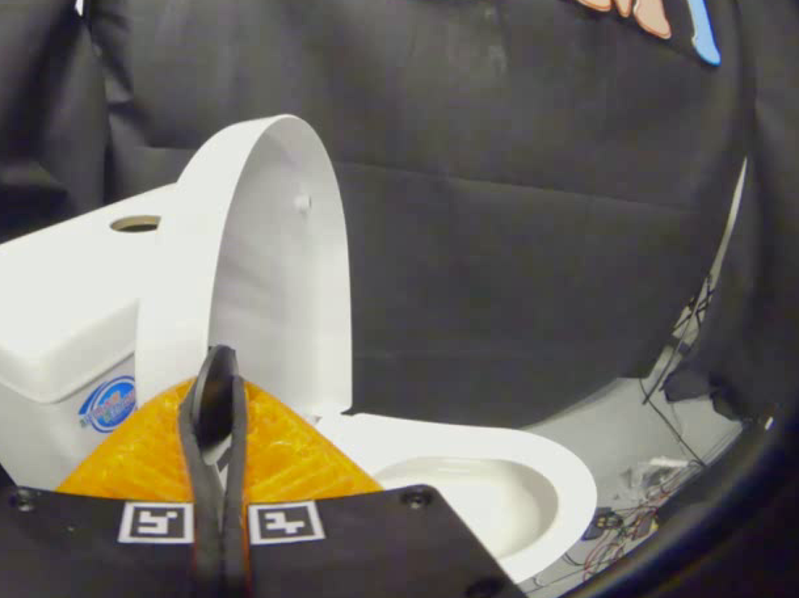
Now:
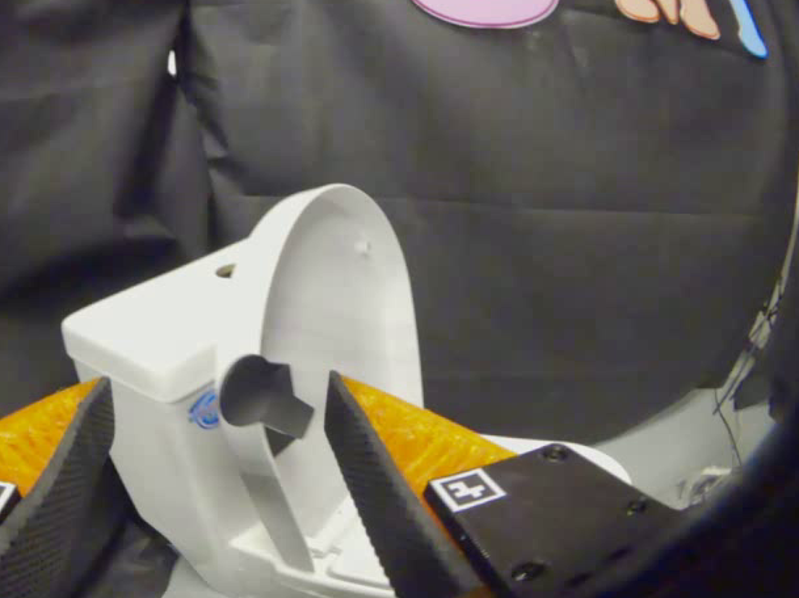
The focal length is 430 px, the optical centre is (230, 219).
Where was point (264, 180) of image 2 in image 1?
[169, 129]
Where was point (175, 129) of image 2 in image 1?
[74, 66]
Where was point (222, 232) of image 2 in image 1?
[119, 185]
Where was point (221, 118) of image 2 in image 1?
[127, 60]
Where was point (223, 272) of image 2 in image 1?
[121, 226]
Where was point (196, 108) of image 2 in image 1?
[101, 48]
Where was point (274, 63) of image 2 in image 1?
[194, 6]
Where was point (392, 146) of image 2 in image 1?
[312, 103]
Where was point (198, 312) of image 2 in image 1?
[84, 279]
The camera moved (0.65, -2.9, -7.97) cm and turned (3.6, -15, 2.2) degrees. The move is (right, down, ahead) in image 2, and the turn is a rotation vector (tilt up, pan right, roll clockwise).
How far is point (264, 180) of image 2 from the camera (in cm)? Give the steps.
Match in image 1: (169, 129)
Lens distortion: too large to triangulate
Depth by eye: about 69.3 cm
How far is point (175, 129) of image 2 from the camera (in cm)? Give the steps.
Match in image 1: (74, 66)
Lens distortion: too large to triangulate
Depth by eye: about 63.2 cm
